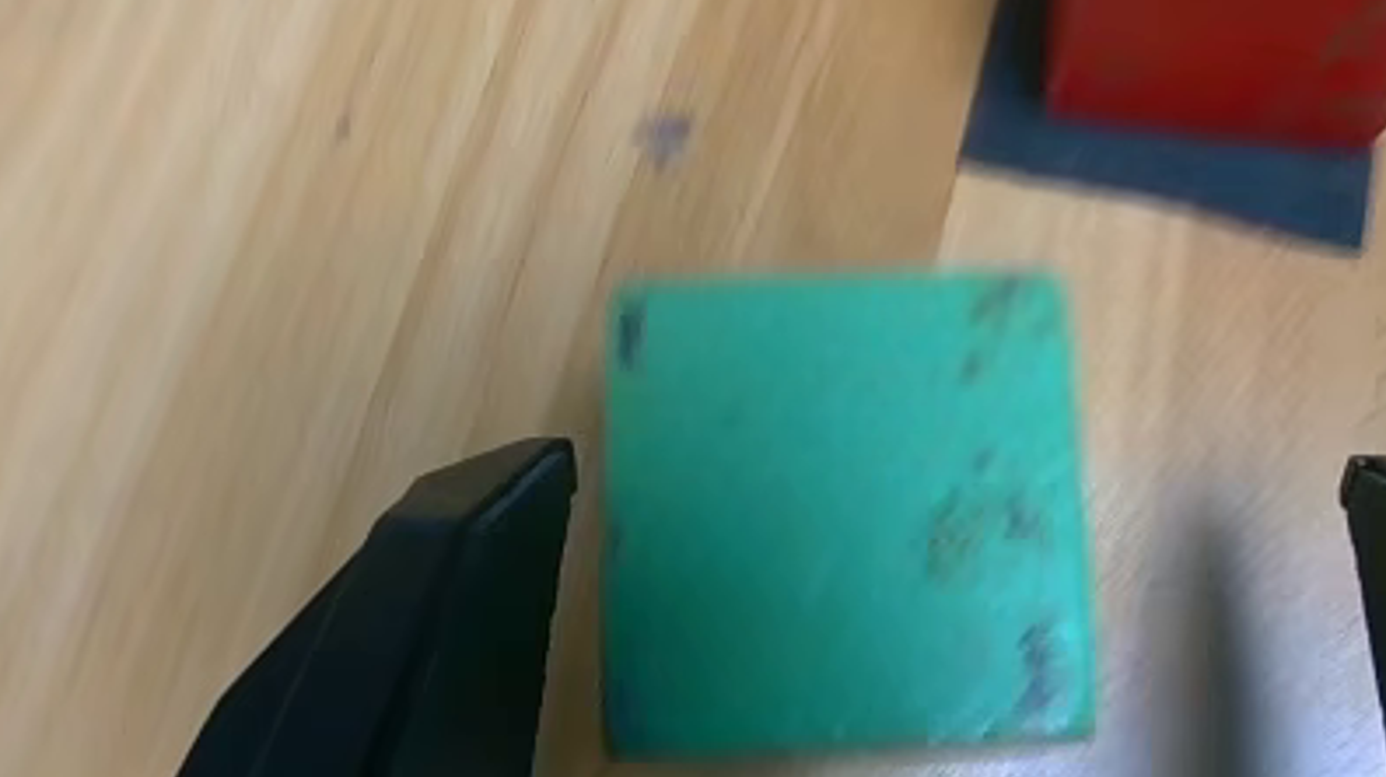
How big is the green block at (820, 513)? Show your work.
Physical size ~ 3.7 cm
Edge pixels: (610, 520), (1079, 506)
Size in the image = sqrt((1079 - 610)**2 + (520 - 506)**2) = 469 px
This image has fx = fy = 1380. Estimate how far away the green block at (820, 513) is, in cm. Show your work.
Distance from the camera = focal length * physical size / size in the image = 1380 * 3.7 / 469 = 10.9 cm
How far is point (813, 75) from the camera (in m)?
0.165
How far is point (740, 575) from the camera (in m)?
0.108
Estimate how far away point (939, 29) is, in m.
0.167
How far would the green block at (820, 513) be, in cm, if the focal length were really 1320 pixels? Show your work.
Distance from the camera = focal length * physical size / size in the image = 1320 * 3.7 / 469 = 10.4 cm
